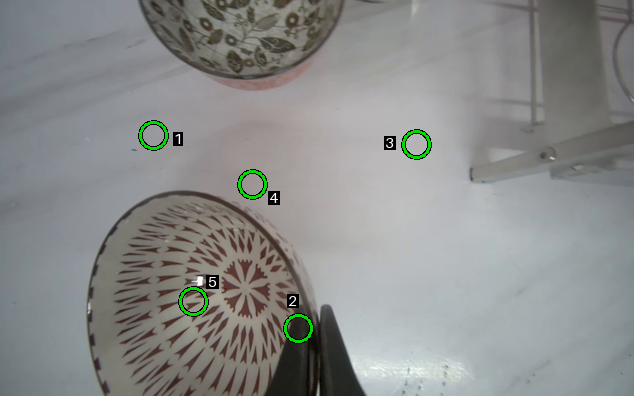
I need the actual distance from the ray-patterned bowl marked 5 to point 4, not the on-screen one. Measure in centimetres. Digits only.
8.0
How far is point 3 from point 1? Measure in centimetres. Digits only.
20.5
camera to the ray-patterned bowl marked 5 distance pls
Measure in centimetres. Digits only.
12.8
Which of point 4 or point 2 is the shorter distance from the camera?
point 2
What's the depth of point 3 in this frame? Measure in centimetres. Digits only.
17.9
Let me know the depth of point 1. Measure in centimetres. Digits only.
16.9
